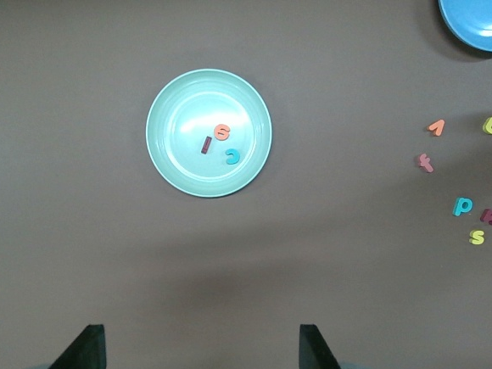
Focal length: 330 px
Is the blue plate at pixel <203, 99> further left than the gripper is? yes
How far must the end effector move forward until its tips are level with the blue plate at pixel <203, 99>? Close to 14.9 inches.
